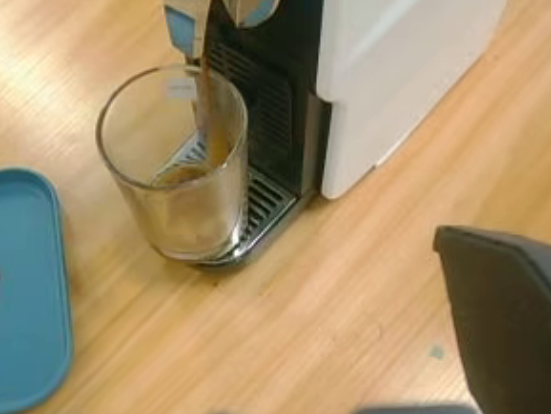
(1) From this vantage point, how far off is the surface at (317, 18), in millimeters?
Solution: 244
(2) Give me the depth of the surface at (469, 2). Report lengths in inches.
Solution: 13.8
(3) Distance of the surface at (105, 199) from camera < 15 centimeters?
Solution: No.
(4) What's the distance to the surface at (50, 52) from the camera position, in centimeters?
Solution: 45.1
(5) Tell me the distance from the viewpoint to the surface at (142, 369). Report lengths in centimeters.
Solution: 31.5
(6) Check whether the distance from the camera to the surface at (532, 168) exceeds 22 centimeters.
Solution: Yes.
